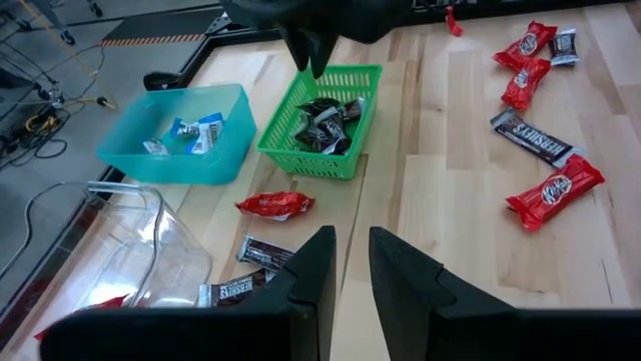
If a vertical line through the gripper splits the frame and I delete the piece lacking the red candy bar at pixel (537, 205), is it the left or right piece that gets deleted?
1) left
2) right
1
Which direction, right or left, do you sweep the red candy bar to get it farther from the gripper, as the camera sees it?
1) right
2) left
1
